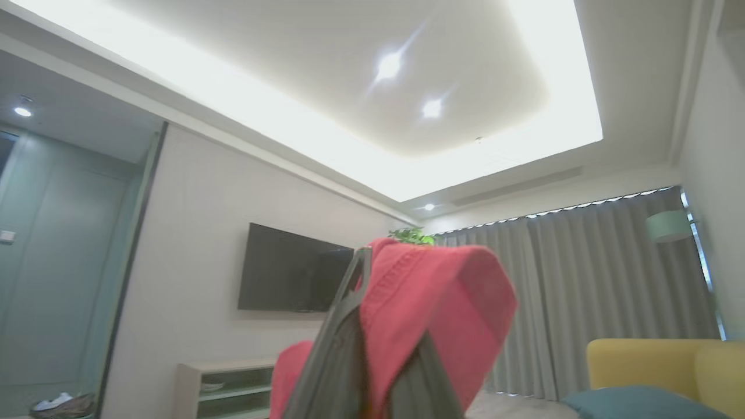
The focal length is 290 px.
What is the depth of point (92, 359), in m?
2.25
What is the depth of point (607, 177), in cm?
309.3
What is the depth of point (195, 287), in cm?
210.4
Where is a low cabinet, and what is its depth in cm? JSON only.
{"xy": [227, 378], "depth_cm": 190.4}
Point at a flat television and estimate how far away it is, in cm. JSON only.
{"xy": [293, 268], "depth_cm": 265.4}
